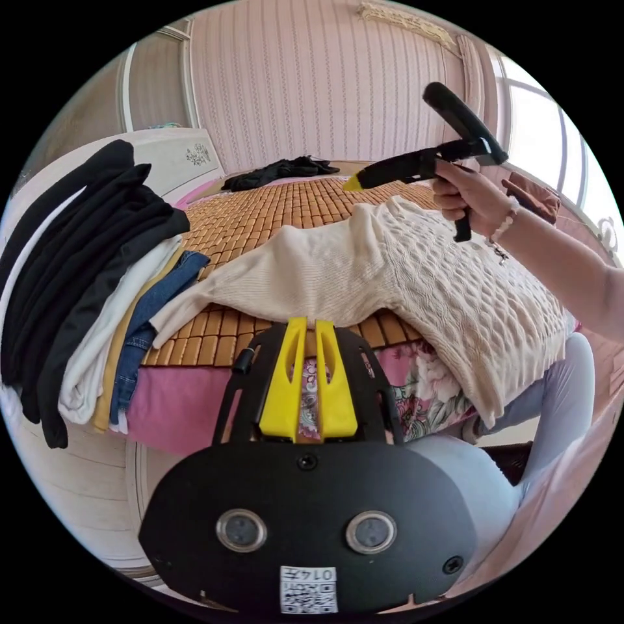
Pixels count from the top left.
Q1. How far is pixel (462, 340) from where the picture was taken, in cm?
A1. The depth is 19.4 centimetres.

Q2. What's the camera depth reading for pixel (467, 338), in cm?
A2. I'd estimate 19.4 centimetres.

Q3. Pixel (233, 267) vs pixel (353, 164), which is nearer the lens?
A3. Looks like pixel (233, 267).

Q4. Which is closer to where the photo was taken from, pixel (223, 246) or pixel (409, 374)?
A4. Pixel (409, 374) is in front.

Q5. Camera distance of pixel (369, 216), in cm?
A5. It's 37.4 centimetres away.

